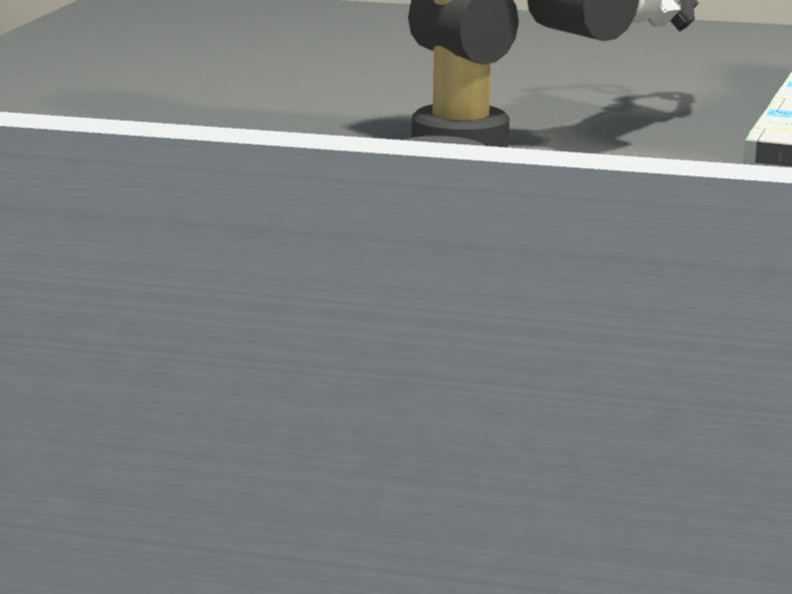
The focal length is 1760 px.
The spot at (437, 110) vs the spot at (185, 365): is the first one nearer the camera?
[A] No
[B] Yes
[A] No
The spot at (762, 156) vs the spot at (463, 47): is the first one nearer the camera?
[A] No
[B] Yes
[B] Yes
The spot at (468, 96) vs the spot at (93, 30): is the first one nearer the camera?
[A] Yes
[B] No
[A] Yes
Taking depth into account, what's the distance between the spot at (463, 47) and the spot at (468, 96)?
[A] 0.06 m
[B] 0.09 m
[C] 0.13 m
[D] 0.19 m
[A] 0.06 m
